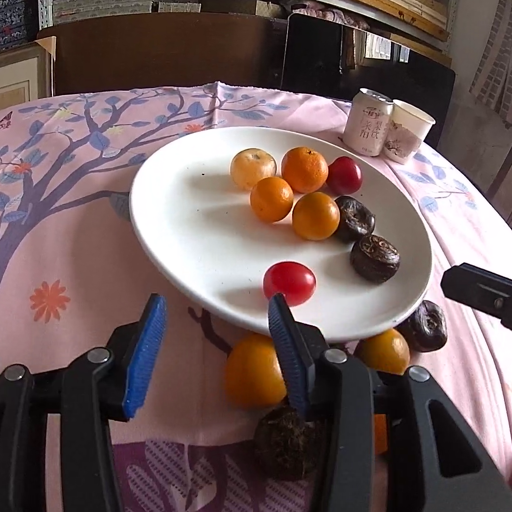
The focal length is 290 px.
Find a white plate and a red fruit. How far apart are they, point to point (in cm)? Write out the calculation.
White plate: pixel (197, 227), depth: about 22.7 cm
Red fruit: pixel (289, 278), depth: about 16.2 cm
Gap in the image plane: about 6.4 cm
Depth gap = 22.7 - 16.2 = 6.5 cm
Total distance = sqrt(gap in the image plane^2 + depth gap^2) = sqrt(6.4^2 + 6.5^2) = 9.1 cm
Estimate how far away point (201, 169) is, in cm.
28.2
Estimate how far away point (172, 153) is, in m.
0.263
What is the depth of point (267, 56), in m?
0.945
